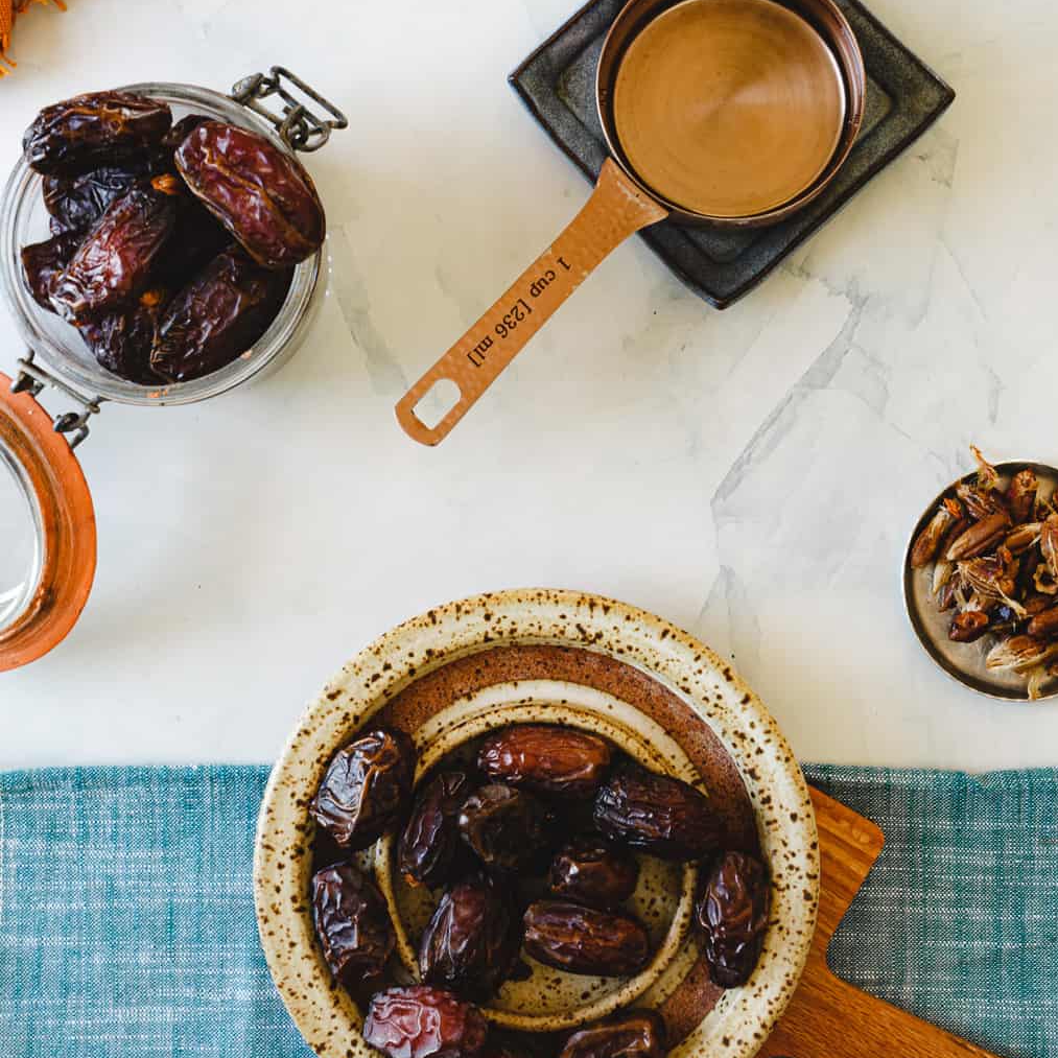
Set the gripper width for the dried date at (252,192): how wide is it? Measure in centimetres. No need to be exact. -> About 3cm across.
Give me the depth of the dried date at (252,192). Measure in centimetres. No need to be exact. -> It's about 63cm away.
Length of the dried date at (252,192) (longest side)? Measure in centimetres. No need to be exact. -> It comes to about 5cm.
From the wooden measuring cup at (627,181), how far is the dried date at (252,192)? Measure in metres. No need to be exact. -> Approximately 0.12m.
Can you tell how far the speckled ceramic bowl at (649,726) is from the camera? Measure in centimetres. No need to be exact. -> Approximately 68cm.
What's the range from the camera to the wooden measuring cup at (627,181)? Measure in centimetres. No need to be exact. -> Close to 66cm.
